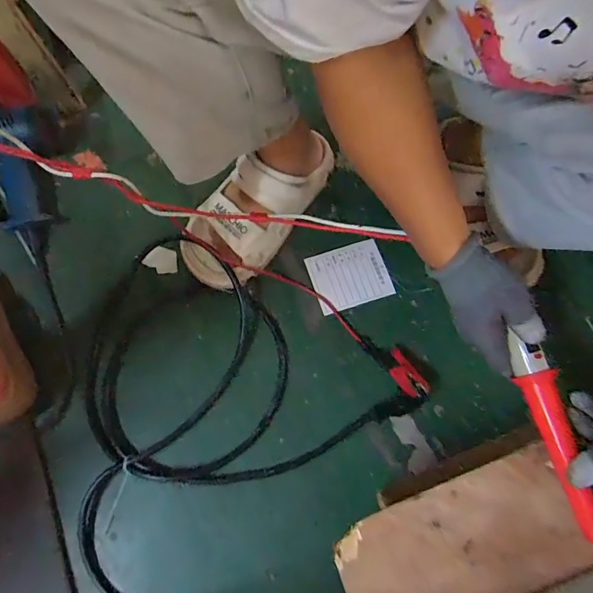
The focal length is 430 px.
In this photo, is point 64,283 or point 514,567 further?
point 64,283

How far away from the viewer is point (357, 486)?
581mm

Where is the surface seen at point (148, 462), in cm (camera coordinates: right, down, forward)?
(-18.4, 20.6, 53.3)

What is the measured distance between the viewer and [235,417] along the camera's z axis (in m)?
0.56

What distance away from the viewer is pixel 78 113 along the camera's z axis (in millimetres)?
663

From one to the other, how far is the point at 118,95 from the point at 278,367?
372 mm

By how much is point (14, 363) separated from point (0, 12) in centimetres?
43.5

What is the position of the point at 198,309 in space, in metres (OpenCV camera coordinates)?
(-0.142, 0.019, 0.613)

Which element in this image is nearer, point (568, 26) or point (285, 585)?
point (568, 26)

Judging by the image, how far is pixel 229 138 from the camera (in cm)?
46.1

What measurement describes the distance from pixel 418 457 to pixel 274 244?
13.51 inches

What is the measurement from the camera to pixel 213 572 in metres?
0.49

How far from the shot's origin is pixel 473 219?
1.905 feet

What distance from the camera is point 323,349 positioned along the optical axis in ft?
1.94

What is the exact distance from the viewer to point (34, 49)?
547mm

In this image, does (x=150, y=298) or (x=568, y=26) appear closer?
(x=568, y=26)

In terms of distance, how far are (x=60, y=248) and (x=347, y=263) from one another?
41.6cm

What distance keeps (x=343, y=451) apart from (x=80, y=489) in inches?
13.75

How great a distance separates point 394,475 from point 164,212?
45.7 centimetres

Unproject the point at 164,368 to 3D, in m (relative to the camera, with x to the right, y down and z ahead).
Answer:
(-0.181, 0.098, 0.583)

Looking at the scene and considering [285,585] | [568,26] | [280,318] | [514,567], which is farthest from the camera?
[280,318]

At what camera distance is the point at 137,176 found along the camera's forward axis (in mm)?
641

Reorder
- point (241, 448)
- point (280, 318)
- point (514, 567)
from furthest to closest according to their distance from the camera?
point (280, 318) → point (241, 448) → point (514, 567)
